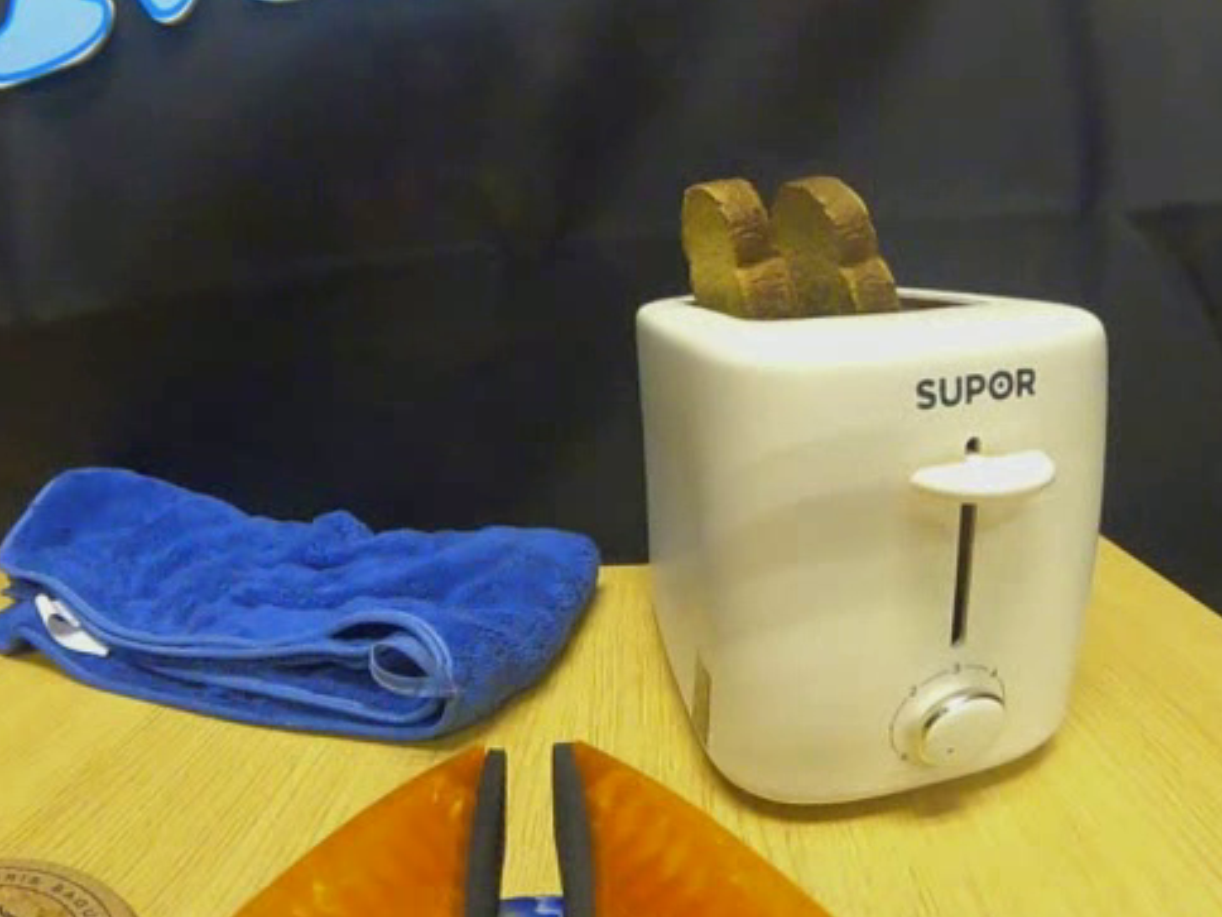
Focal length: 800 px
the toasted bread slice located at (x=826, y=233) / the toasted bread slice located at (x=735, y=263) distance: 0.037 meters
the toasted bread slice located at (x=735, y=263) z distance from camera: 0.259 meters
